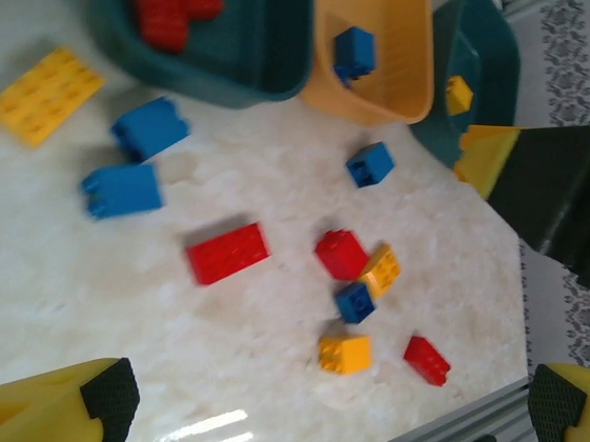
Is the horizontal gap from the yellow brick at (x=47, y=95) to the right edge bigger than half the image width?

yes

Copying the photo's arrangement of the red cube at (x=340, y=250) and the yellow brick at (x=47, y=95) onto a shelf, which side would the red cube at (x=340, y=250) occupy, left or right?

right

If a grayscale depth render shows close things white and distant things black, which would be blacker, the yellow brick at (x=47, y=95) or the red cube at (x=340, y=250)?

the red cube

